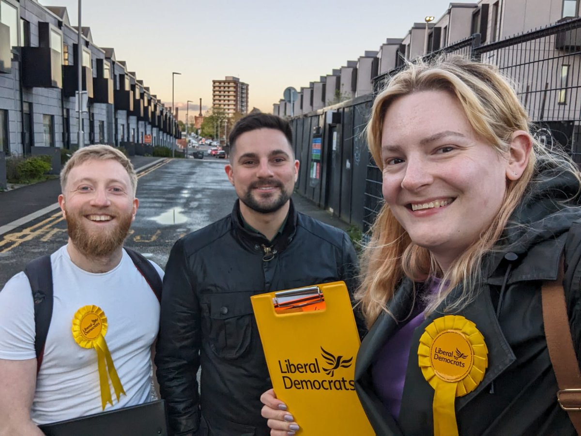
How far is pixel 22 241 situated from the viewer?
912 cm

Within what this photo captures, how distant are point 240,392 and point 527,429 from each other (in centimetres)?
140

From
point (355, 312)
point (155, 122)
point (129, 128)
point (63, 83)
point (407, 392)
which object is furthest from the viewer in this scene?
point (155, 122)

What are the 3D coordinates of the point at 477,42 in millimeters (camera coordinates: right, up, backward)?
(2203, 2066, -5586)

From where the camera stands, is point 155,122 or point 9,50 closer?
point 9,50

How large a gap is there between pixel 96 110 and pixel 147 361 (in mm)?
36757

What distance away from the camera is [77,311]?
198 centimetres

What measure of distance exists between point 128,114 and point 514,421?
51127mm

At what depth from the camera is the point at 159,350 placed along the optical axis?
7.50 feet

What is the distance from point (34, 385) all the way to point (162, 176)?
22.9m

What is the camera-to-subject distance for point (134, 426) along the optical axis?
201cm

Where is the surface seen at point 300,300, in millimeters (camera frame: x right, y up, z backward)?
(36, -299, -1729)

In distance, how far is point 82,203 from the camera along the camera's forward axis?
2.19m

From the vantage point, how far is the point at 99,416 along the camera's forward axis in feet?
6.34

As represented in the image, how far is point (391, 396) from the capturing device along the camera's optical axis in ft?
5.08

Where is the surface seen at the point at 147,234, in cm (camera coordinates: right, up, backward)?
(-305, -35, -1012)

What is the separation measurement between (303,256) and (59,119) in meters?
29.2

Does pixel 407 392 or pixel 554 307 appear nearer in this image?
pixel 554 307

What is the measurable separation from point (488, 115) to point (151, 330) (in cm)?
172

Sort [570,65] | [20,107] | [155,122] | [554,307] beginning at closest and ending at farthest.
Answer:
[554,307] → [570,65] → [20,107] → [155,122]

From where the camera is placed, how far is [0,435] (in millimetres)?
1812

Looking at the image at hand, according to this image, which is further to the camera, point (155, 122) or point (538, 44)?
point (155, 122)

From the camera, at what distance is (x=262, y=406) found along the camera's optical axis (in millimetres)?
2244
